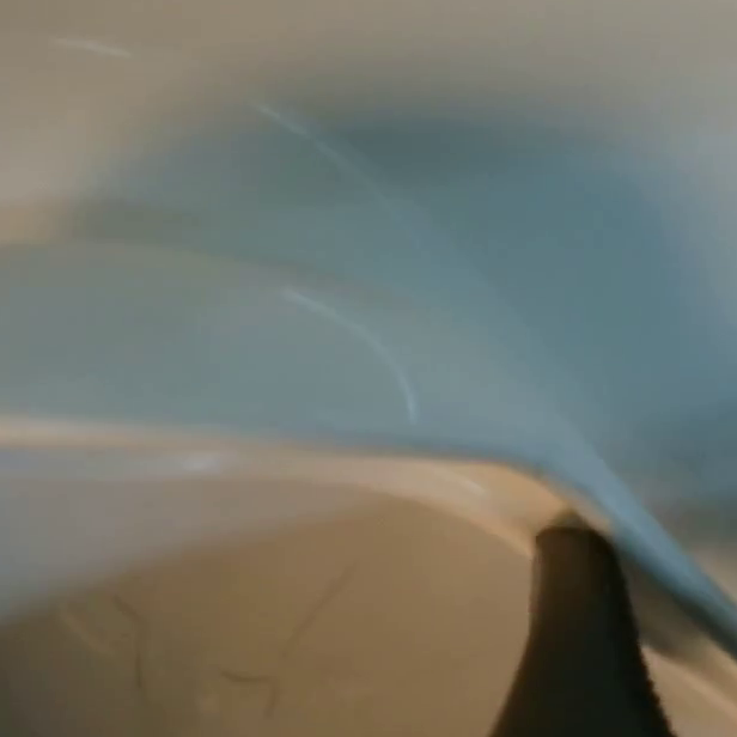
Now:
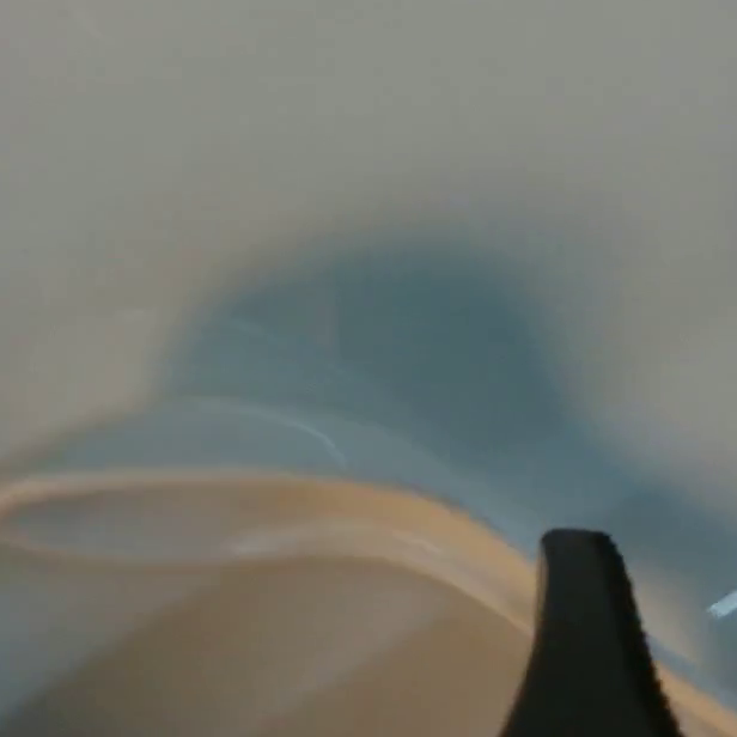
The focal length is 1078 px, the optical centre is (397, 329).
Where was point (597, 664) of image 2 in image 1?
on the gripper
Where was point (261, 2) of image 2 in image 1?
out of view
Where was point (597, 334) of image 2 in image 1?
out of view
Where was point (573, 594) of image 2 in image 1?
on the gripper
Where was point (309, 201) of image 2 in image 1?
out of view
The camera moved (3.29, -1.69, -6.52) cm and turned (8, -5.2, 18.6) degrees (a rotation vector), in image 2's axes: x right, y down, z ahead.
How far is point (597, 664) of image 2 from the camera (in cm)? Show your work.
Same point in image 1: it moves with the camera, so can't triangulate
Depth by eye ≈ 8.9 cm
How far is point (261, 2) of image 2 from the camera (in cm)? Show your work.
Same point in image 1: out of view, so can't triangulate
Depth by eye ≈ 15.0 cm
